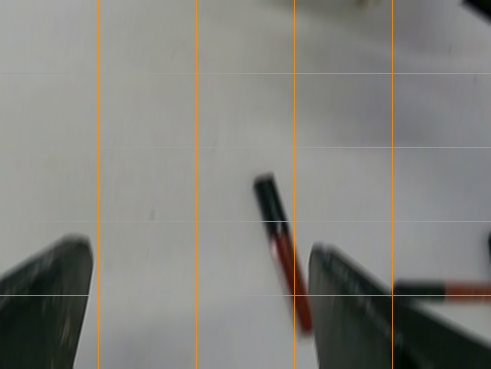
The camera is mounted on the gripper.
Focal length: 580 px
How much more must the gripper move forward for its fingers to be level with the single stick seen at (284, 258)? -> 0.115 meters
